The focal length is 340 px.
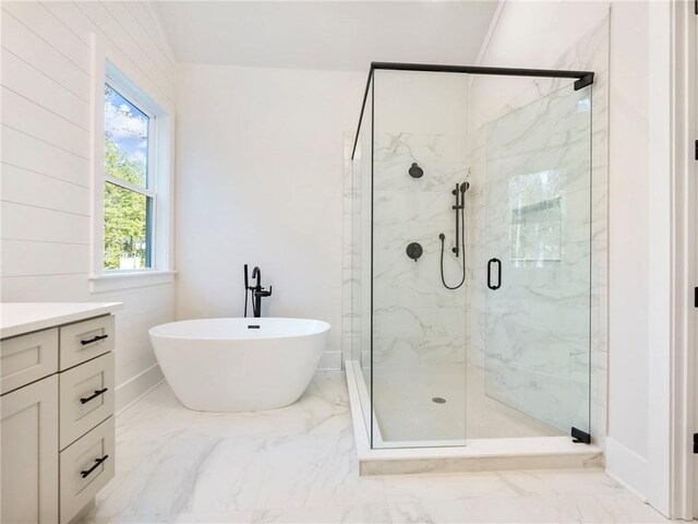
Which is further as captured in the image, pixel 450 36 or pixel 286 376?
pixel 450 36

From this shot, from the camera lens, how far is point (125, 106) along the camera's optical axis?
262 centimetres

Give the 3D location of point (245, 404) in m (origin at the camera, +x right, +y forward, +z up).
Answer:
(-0.69, 2.28, -0.95)

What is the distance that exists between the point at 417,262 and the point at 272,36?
238 cm

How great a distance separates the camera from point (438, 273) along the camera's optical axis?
7.71 feet

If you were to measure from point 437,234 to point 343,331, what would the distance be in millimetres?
1408

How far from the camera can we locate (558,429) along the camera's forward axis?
195cm

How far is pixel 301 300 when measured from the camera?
10.6ft

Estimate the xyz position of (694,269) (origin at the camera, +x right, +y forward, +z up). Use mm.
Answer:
(1354, 1336, -28)

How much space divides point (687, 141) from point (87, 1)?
315 cm

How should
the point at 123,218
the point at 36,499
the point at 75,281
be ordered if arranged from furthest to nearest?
1. the point at 123,218
2. the point at 75,281
3. the point at 36,499

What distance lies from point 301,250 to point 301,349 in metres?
1.18

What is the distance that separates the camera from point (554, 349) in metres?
2.09

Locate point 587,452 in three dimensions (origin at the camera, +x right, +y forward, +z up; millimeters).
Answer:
(1173, 1676, -937)

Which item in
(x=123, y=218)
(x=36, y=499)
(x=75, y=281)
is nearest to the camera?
(x=36, y=499)

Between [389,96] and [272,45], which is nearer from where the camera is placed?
[389,96]

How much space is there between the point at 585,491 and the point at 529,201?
164 cm

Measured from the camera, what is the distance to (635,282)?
1534 mm

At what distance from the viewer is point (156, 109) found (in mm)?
2910

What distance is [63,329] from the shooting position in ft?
3.72

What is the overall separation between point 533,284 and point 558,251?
1.00ft

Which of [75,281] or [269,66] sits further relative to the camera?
[269,66]

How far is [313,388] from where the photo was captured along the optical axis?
277 centimetres
